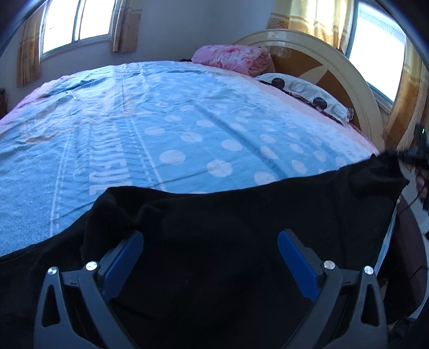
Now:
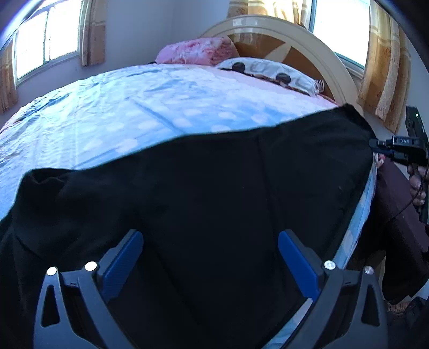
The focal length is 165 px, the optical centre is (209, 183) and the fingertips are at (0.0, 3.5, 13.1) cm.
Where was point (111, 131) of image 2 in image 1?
[189, 143]
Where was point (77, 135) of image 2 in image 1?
[139, 135]
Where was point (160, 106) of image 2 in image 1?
[234, 123]
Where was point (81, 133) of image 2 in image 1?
[145, 134]
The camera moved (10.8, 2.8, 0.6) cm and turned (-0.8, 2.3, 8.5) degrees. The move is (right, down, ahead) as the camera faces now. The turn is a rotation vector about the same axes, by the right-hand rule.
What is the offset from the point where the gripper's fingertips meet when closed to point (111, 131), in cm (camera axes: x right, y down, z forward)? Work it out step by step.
Same point in image 1: (189, 143)
Lens distortion: too large to triangulate
Depth by eye ≈ 21.0 cm
Right of the camera ≈ -15.1 cm
Down from the camera ≈ -7.9 cm
From the fingertips = (right, down, depth) − fingertips = (-15.1, -7.9, 21.0) − (0.0, 3.5, 13.1) = (-15.1, -11.4, 7.9) cm
Between the fingers? no
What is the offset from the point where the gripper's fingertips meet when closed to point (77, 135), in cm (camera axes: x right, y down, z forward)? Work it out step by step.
Same point in image 1: (139, 135)
Lens distortion: too large to triangulate
Depth by eye ≈ 20.2 cm
Right of the camera ≈ -22.5 cm
Down from the camera ≈ -8.2 cm
From the fingertips = (right, down, depth) − fingertips = (-22.5, -8.2, 20.2) − (0.0, 3.5, 13.1) = (-22.5, -11.7, 7.1) cm
Between the fingers? no
